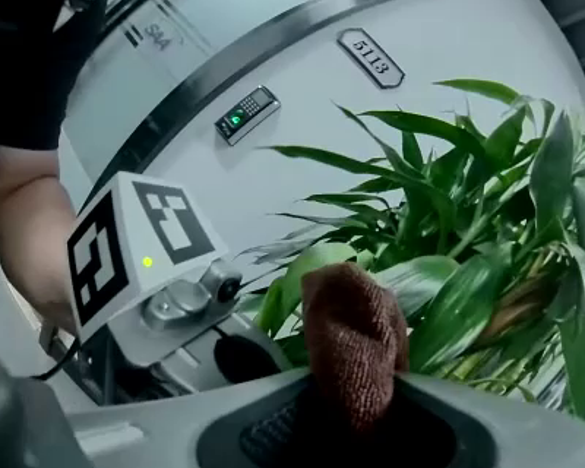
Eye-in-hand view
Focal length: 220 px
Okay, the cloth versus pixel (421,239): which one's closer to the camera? The cloth.
